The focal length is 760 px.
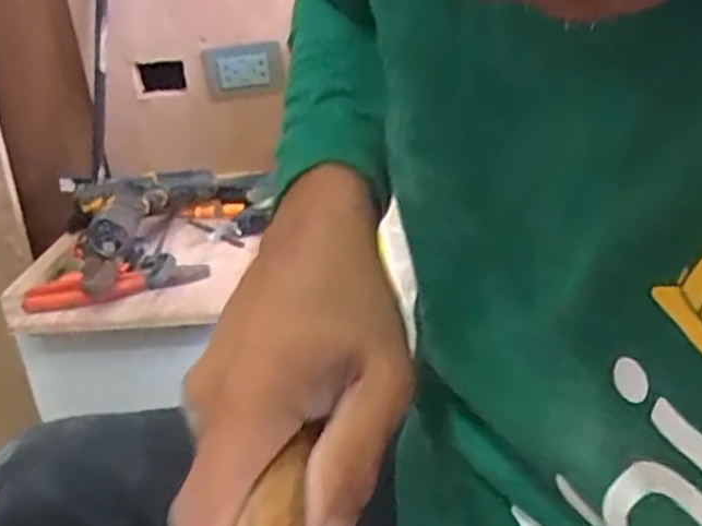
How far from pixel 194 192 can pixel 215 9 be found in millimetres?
267

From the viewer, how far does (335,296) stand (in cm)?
28.9

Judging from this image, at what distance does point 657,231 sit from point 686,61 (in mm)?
43

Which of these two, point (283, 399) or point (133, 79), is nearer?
point (283, 399)

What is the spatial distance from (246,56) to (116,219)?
352mm

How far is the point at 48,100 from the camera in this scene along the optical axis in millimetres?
1073

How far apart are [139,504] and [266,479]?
26.7 cm

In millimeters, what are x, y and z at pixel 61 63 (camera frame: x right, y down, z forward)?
(-414, -285, 1065)

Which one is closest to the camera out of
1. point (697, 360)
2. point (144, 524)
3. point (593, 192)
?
point (697, 360)

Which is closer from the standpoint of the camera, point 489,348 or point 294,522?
point 294,522

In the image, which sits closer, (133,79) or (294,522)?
(294,522)

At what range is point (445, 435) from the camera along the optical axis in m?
0.321

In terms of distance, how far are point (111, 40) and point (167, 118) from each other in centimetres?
12.7

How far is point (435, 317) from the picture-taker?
0.318 m

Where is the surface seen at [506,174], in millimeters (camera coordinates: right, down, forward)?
(52, -30, 255)

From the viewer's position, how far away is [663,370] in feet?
0.671

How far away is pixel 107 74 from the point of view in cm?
102.3

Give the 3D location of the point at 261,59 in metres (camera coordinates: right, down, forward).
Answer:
(-0.126, -0.285, 1.056)

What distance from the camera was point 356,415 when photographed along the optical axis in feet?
0.885

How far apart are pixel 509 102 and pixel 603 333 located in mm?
78

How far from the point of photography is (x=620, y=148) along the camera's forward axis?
0.207 metres

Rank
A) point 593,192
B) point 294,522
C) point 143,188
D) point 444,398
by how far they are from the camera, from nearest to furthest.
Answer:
point 593,192 → point 294,522 → point 444,398 → point 143,188

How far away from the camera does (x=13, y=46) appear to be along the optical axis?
3.428 feet
